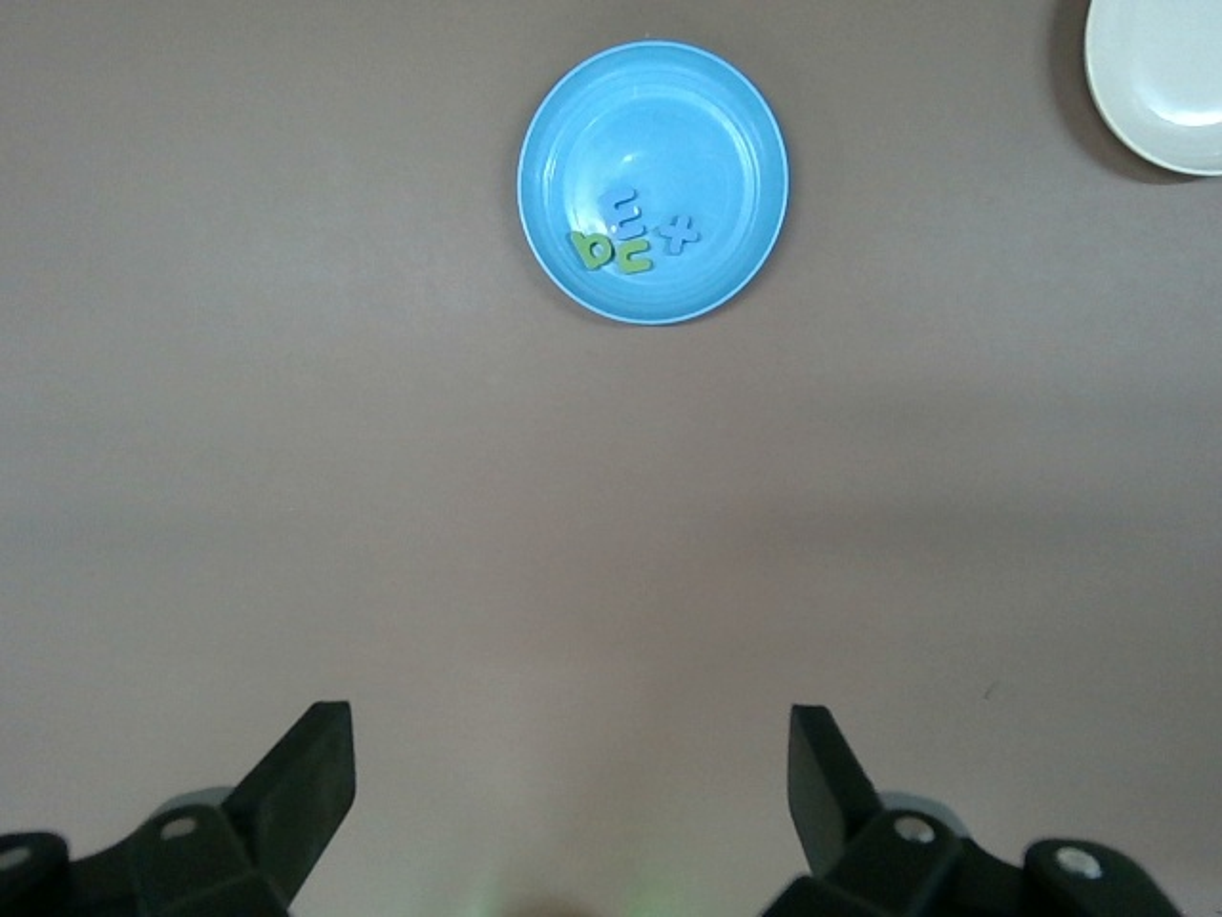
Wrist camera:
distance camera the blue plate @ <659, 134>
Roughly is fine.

~55 cm.

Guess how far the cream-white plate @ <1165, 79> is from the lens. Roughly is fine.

~53 cm.

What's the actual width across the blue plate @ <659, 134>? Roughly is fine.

~20 cm.

